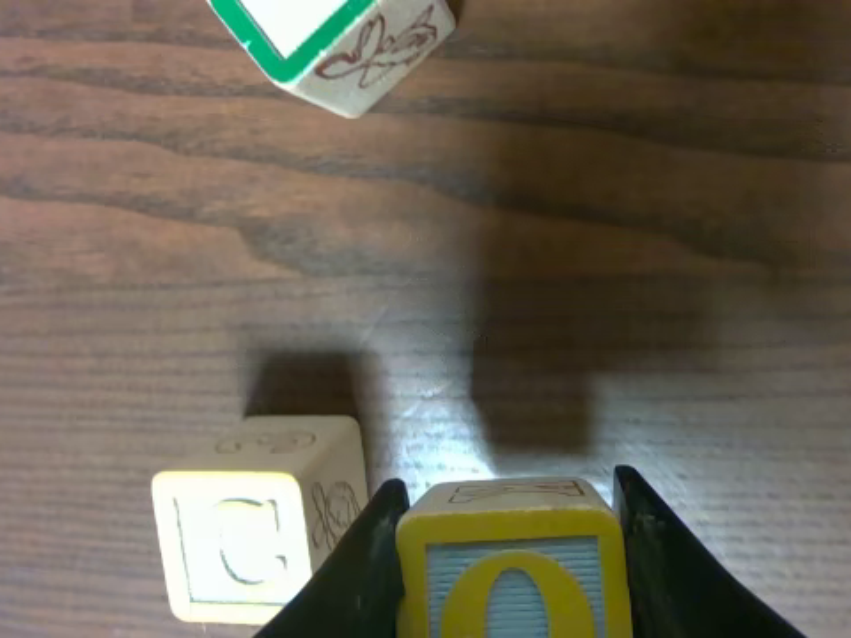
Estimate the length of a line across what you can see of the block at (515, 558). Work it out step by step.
True span ≈ 2.9 cm
Endpoints: (401, 558), (623, 558)
Span in pixels = 623 - 401 = 222 px
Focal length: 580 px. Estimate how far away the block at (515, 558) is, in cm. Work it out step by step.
Depth = focal length * true span / span in pixels = 580 * 2.9 / 222 = 7.6 cm
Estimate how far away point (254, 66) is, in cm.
12.0
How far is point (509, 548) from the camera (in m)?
0.075
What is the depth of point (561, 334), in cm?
12.0
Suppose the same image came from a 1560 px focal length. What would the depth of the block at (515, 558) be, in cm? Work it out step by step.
Depth = focal length * true span / span in pixels = 1560 * 2.9 / 222 = 20.4 cm
